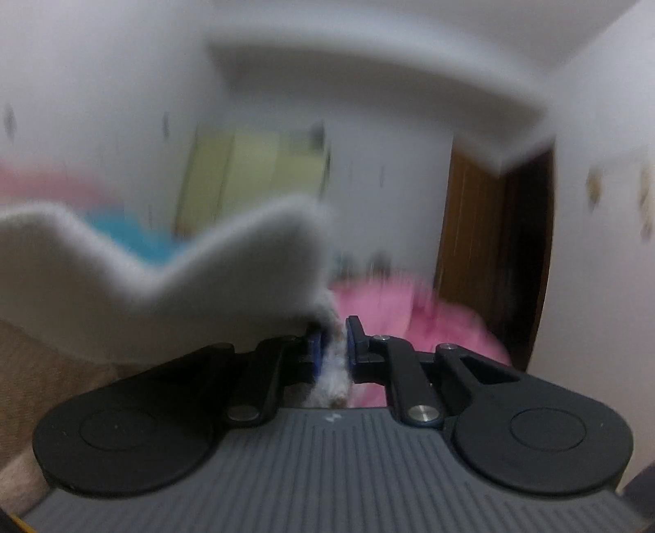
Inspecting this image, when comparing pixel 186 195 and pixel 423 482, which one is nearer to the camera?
pixel 423 482

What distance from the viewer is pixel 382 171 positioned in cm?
262.0

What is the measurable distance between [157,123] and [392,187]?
197.8cm

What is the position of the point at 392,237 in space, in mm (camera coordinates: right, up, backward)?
(500, 245, -2602)

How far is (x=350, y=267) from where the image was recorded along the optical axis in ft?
8.361

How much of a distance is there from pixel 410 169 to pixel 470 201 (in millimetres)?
646

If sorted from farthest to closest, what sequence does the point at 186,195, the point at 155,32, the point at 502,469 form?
1. the point at 186,195
2. the point at 155,32
3. the point at 502,469

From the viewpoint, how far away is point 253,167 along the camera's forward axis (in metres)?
2.229

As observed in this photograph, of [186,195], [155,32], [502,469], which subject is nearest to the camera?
[502,469]

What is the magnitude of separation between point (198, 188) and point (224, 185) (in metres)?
0.217

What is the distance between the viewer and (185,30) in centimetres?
151.0

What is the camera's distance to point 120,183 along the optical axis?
55.95 inches

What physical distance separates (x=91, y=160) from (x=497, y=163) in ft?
10.990

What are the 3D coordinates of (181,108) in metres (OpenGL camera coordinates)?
(-1.139, 1.167, -1.849)

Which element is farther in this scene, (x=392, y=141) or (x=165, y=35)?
(x=392, y=141)

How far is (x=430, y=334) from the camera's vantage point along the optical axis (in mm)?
978

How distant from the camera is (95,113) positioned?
3.427ft

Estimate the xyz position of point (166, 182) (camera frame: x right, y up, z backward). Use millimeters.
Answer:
(-1214, 605, -1921)

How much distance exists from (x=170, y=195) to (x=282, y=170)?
89.1cm

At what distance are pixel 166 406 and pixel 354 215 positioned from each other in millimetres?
2580

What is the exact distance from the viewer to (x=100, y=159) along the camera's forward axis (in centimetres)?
119.5

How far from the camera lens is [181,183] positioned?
2147 mm

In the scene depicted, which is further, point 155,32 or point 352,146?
point 352,146
